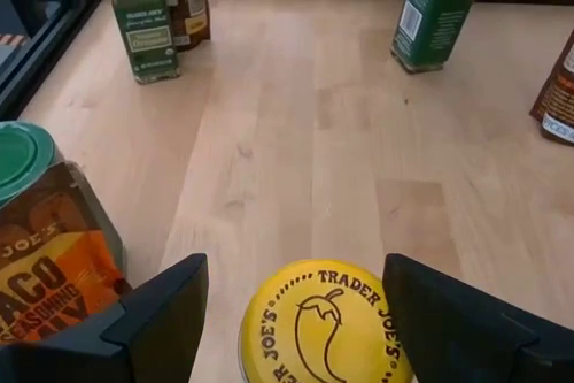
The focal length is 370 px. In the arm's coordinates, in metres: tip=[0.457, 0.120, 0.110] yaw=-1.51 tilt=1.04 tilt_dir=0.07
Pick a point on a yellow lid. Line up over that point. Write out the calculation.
Yellow lid: pixel (325, 338)
Going straight down, the gripper lands at: (295, 279)
Gap right in the picture ~ 0.008 m
Gap up in the picture ~ -0.018 m
Picture right, in the arm's axes = (cos(yaw), sin(yaw)) = (cos(-1.51), sin(-1.51)) = (0.061, -0.998)
Picture up, in the arm's axes = (-sin(yaw), cos(yaw)) = (0.998, 0.061)
Move = gap right * picture right + gap up * picture up = 0.008 * (0.061, -0.998) + (-0.018) * (0.998, 0.061) = (-0.017, -0.009) m
New position = tip + move = (0.457, 0.120) + (-0.017, -0.009) = (0.440, 0.111) m
Distance to move = sqrt((-0.017)**2 + (-0.009)**2) = 0.019 m
Lined up already (within 0.02 m)? 0.019 < 0.02, so yes
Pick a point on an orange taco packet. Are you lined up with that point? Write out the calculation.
Orange taco packet: pixel (6, 286)
Going straight down, the gripper lands at: (295, 279)
Gap right in the picture ~ -0.104 m
Gap up in the picture ~ 0.009 m
Picture right, in the arm's axes = (cos(yaw), sin(yaw)) = (cos(-1.51), sin(-1.51)) = (0.061, -0.998)
Picture up, in the arm's axes = (-sin(yaw), cos(yaw)) = (0.998, 0.061)
Move = gap right * picture right + gap up * picture up = -0.104 * (0.061, -0.998) + 0.009 * (0.998, 0.061) = (0.003, 0.104) m
New position = tip + move = (0.457, 0.120) + (0.003, 0.104) = (0.460, 0.224) m
Distance to move = sqrt(0.003**2 + 0.104**2) = 0.104 m
Lined up (within 0.02 m)? 0.104 >= 0.02, so no
